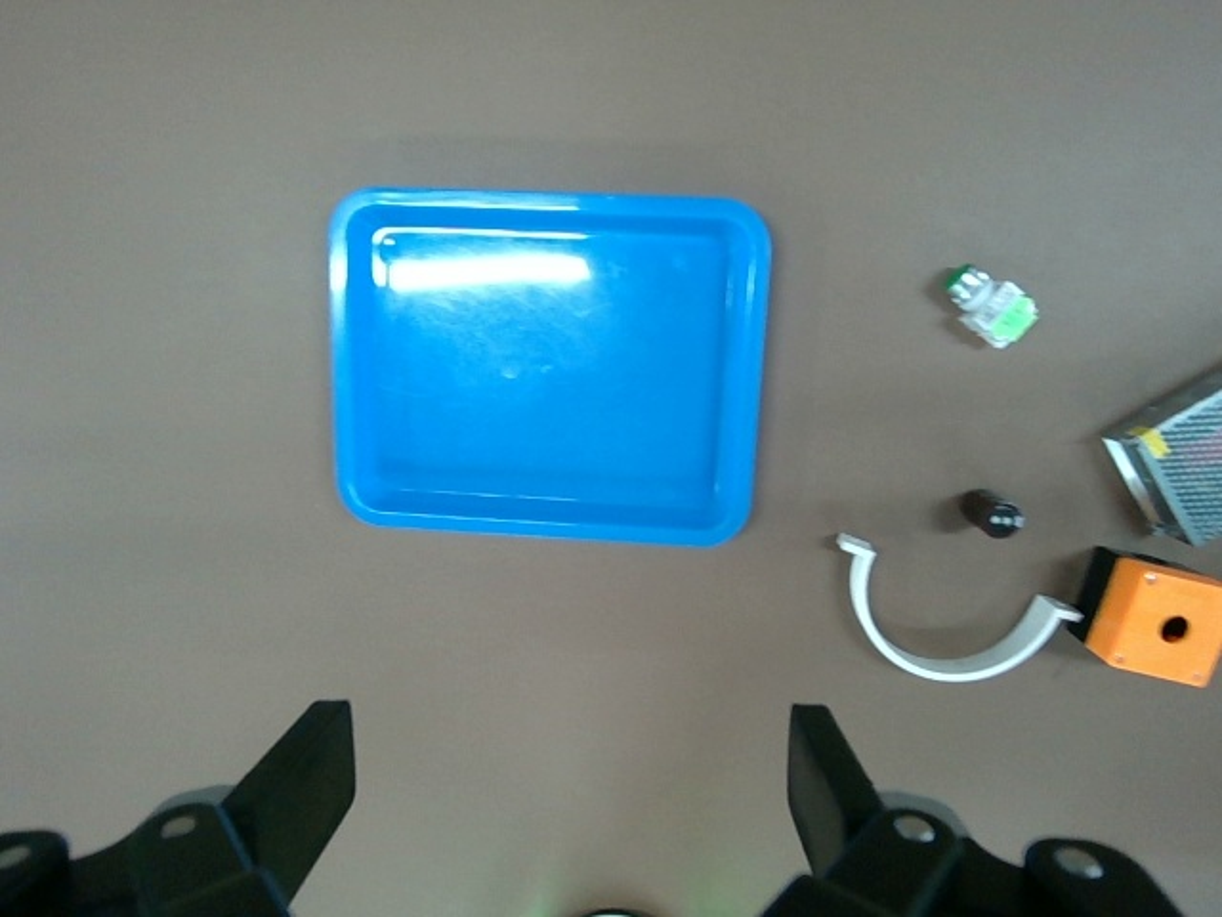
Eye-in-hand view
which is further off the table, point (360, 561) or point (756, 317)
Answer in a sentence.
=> The one that's higher is point (756, 317).
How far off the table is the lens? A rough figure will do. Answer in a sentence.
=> The lens's height over the table is 23 inches.
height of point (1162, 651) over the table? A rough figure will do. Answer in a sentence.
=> Relative to the table, the height of point (1162, 651) is 2 inches.
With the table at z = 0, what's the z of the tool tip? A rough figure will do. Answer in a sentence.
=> The fingertips are 18 inches off the table.
